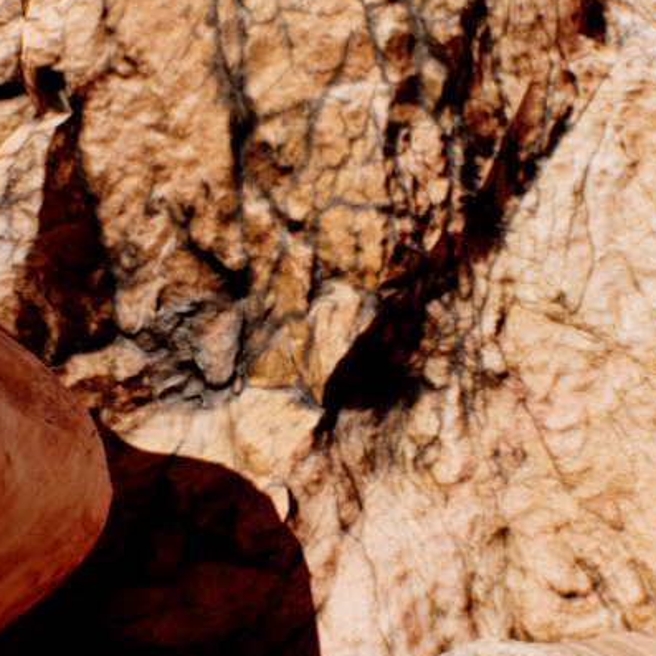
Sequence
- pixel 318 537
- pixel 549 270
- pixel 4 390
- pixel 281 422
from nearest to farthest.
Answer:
pixel 4 390
pixel 318 537
pixel 281 422
pixel 549 270

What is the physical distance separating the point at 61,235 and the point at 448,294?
1163 centimetres

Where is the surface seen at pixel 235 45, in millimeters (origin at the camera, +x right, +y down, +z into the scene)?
(-2723, -7966, 15712)

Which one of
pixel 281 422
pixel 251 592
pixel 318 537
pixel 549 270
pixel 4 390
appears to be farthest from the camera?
pixel 549 270

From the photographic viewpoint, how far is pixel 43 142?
15.9 meters

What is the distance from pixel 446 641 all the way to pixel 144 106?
56.0ft

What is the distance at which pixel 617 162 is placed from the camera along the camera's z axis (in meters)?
18.1

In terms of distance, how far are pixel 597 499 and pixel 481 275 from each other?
703 centimetres

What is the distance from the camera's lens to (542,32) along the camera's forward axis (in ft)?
58.6

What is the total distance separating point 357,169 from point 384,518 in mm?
9483

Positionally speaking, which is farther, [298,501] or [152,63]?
[152,63]

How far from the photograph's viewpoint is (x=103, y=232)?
16.8 meters

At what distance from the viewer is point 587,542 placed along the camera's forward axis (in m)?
14.1

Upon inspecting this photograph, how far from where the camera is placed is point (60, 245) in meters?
15.6

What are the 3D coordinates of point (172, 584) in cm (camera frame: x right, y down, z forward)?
(-362, 596, 1150)

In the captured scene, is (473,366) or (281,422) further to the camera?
(473,366)

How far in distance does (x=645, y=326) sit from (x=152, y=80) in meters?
16.7

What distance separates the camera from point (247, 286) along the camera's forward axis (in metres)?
16.2

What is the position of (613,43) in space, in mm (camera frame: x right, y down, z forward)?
(10032, -9975, 20885)

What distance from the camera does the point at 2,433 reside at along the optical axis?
449 cm

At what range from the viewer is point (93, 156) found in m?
16.7

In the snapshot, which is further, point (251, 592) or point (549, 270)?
point (549, 270)

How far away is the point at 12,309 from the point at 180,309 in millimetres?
4840
